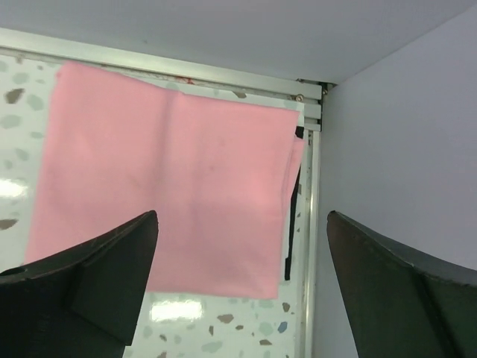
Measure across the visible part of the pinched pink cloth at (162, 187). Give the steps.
Actual size ≈ 23.9 cm
Edges: (42, 161), (285, 214)
Size in pixels = √((285 - 42)² + (214 - 161)²) = 249 px
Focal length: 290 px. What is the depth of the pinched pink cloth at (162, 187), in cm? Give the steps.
Depth = focal length × actual size / size in pixels = 290 × 23.9 / 249 = 27.8 cm
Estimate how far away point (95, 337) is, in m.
0.088
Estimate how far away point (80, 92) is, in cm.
26.6
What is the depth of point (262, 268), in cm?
32.1
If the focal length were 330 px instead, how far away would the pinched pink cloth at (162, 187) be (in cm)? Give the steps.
Depth = focal length × actual size / size in pixels = 330 × 23.9 / 249 = 31.7 cm
